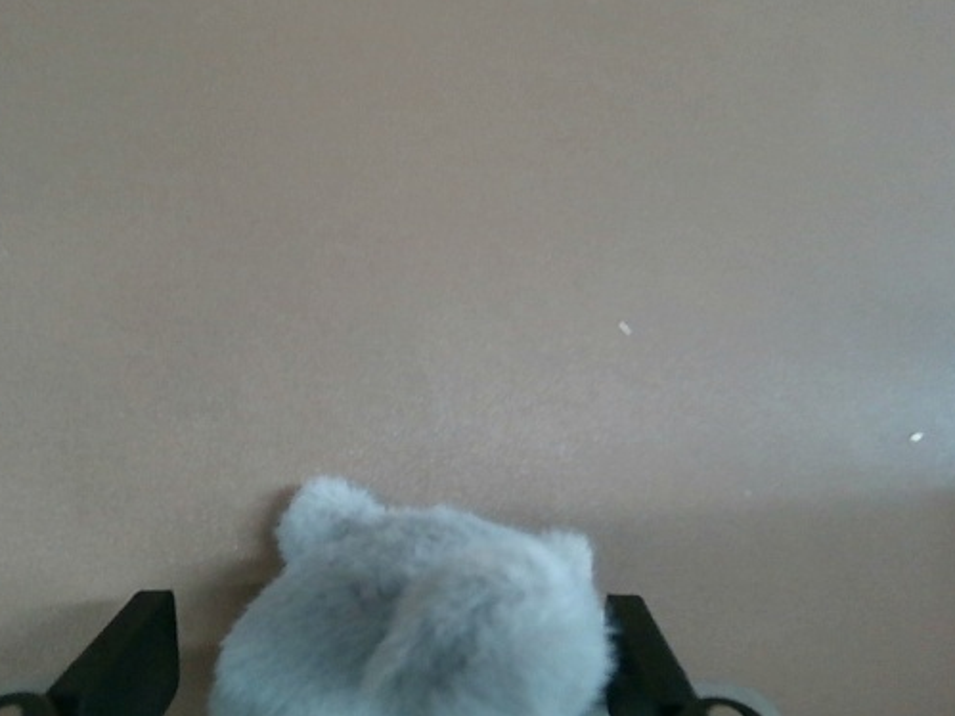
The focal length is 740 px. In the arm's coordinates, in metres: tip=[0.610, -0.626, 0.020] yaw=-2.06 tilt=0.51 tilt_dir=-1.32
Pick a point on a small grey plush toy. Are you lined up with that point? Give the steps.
Small grey plush toy: pixel (420, 665)
Going straight down, the gripper lands at: (390, 639)
Gap right in the picture ≈ -0.011 m, after correcting for the viewing angle (in raw pixels, the point is right of the landing spot)
Gap up in the picture ≈ 0.002 m
Picture right, in the arm's axes = (cos(yaw), sin(yaw)) = (cos(-2.06), sin(-2.06)) = (-0.470, -0.883)
Picture up, in the arm's axes = (-sin(yaw), cos(yaw)) = (0.883, -0.470)
Move = gap right × picture right + gap up × picture up = -0.011 × (-0.470, -0.883) + 0.002 × (0.883, -0.470) = (0.007, 0.009) m
Goal = tip + move = (0.610, -0.626) + (0.007, 0.009) = (0.617, -0.617) m
Length of the move = √(0.007² + 0.009²) = 0.011 m
Lined up (within 0.02 m)? 0.011 < 0.02, so yes
